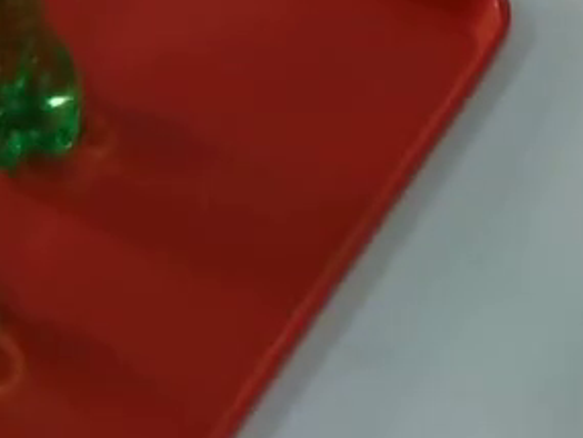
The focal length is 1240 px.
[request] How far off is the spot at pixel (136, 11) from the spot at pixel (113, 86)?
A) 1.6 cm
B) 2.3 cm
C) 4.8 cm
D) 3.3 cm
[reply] C)
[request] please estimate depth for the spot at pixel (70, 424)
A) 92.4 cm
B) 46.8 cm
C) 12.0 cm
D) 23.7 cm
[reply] B)
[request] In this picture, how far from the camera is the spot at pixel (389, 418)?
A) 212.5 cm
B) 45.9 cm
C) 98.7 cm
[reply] B)
